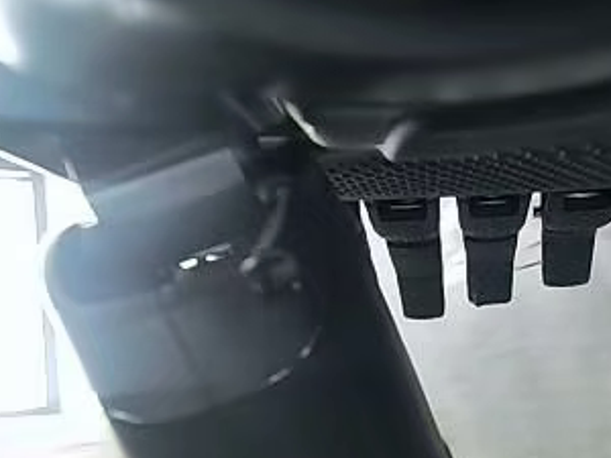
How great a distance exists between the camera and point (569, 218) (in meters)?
0.144

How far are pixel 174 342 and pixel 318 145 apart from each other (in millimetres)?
25

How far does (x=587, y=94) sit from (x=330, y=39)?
0.024 meters

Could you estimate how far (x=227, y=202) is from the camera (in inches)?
2.46

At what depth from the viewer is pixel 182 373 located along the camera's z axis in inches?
2.51

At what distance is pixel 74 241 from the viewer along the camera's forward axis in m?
0.064

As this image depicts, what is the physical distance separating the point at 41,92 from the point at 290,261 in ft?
0.088

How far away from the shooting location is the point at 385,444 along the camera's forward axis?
0.219 ft

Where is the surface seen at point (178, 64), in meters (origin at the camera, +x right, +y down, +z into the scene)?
(-0.010, -0.013, 0.057)

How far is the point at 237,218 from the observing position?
0.205ft

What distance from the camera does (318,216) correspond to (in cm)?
6.4

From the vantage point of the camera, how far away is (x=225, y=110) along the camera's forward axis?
0.201ft

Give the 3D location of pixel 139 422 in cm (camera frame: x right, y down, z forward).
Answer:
(-1.7, 2.0, 6.5)

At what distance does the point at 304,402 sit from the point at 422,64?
0.115 ft

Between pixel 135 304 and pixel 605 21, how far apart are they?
0.163 feet

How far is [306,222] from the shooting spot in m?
0.063

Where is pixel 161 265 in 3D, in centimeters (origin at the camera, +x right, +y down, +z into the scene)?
(-1.4, 0.4, 6.3)

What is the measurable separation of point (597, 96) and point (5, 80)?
0.177ft
